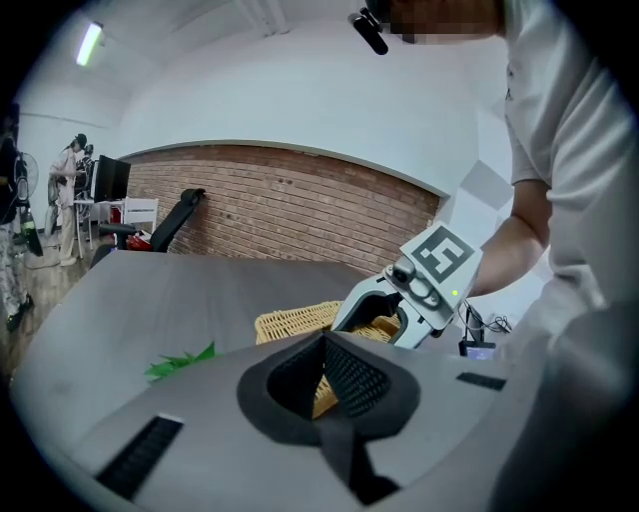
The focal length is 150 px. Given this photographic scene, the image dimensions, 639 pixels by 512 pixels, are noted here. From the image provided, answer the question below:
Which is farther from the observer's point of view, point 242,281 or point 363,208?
point 363,208

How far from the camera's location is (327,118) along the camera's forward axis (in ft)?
2.501

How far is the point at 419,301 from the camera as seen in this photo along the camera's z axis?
16.0 cm

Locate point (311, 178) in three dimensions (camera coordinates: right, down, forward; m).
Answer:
(-0.066, -0.551, 0.993)

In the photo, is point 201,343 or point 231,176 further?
point 231,176

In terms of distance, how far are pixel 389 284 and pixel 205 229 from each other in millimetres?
1558

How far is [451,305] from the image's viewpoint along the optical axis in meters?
0.120

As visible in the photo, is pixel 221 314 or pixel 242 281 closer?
pixel 221 314

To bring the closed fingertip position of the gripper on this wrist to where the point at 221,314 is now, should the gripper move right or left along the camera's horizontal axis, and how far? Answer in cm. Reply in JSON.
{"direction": "left", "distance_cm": 23.5}

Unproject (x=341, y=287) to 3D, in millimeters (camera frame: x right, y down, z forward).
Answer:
(92, 133, 629)

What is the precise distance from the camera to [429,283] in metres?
0.150

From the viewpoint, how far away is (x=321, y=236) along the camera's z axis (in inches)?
42.12

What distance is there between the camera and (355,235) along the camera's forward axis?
1037 mm

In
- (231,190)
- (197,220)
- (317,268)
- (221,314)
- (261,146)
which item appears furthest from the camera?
(197,220)

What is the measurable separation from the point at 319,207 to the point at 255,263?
2.036ft

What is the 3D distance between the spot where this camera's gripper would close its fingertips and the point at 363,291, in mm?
114

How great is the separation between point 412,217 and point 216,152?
1711 mm

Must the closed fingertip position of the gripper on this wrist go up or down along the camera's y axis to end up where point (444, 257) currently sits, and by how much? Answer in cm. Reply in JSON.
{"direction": "up", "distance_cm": 5.2}

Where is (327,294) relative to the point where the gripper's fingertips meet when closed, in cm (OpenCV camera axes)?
(2.0, 8.7, 43.3)

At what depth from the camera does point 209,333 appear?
23.6 centimetres

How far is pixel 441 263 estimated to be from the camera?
0.141 metres

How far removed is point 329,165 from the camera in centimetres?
95.7

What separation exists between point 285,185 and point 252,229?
430 mm

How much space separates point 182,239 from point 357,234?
1733mm

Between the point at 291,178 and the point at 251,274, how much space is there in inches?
31.48

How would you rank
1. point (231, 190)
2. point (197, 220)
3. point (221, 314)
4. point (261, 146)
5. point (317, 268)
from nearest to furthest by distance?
point (221, 314) < point (317, 268) < point (261, 146) < point (231, 190) < point (197, 220)

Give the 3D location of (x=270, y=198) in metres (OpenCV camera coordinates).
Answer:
(-0.378, -0.436, 1.060)
